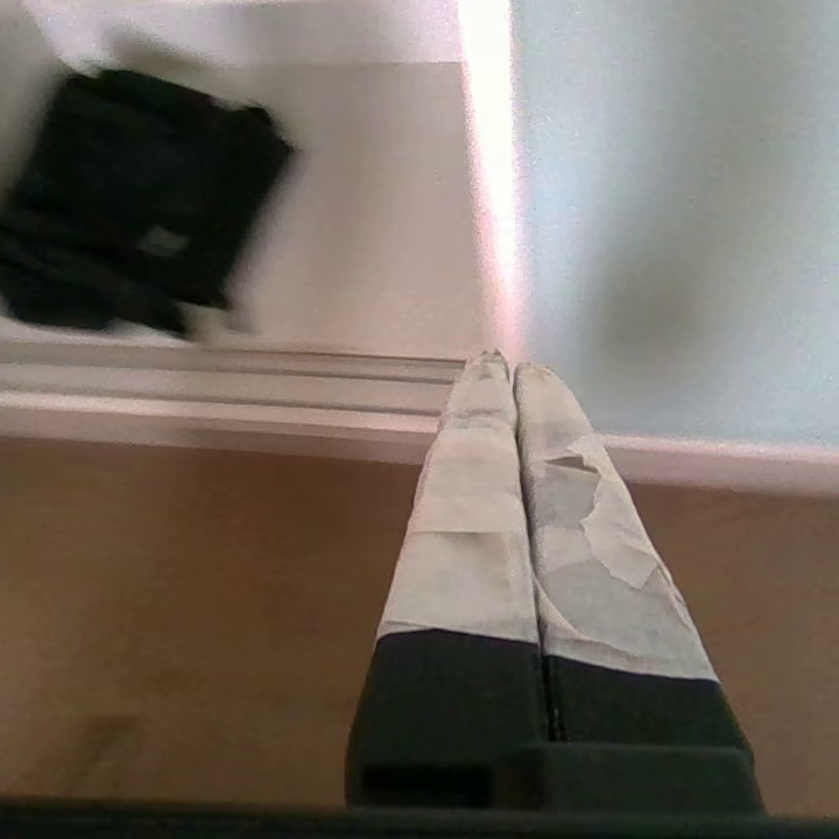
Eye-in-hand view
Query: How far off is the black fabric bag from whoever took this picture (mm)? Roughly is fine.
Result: 939
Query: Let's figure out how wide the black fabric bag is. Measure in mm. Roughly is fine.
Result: 289
